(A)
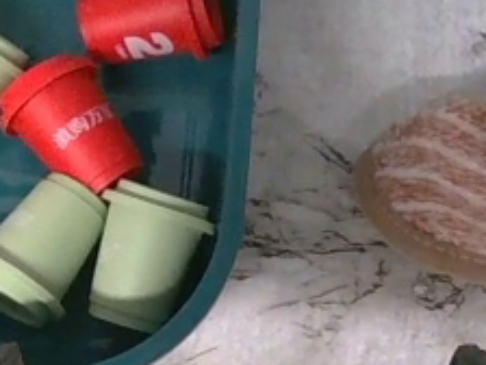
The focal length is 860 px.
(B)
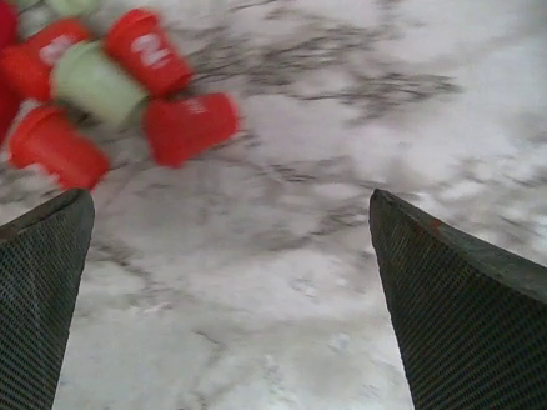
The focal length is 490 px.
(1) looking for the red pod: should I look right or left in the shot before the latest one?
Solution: left
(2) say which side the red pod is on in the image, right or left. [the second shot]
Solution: left
